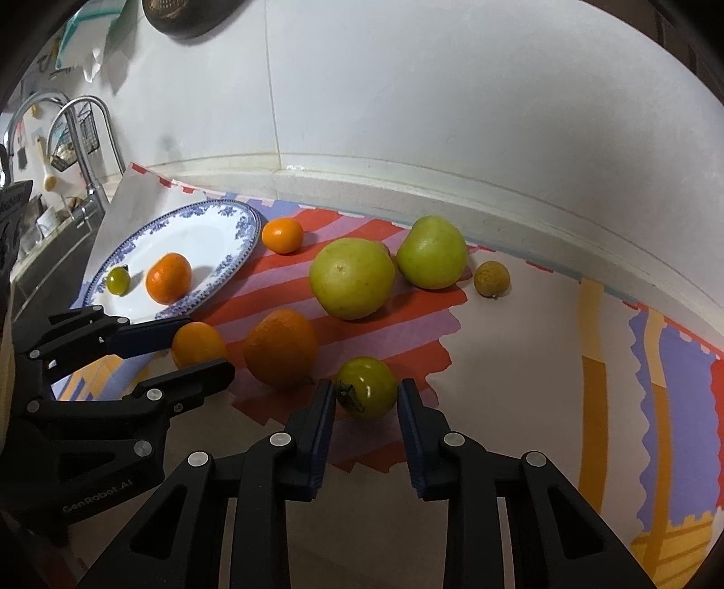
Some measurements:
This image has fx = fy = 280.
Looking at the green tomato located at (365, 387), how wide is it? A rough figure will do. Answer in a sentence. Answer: The true width of the green tomato located at (365, 387) is 3 cm.
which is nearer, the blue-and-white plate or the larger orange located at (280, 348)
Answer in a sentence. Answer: Of the blue-and-white plate and the larger orange located at (280, 348), the shallower in depth is the larger orange.
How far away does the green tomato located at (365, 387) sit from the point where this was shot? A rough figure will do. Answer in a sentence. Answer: The green tomato located at (365, 387) sits 11 cm from the camera.
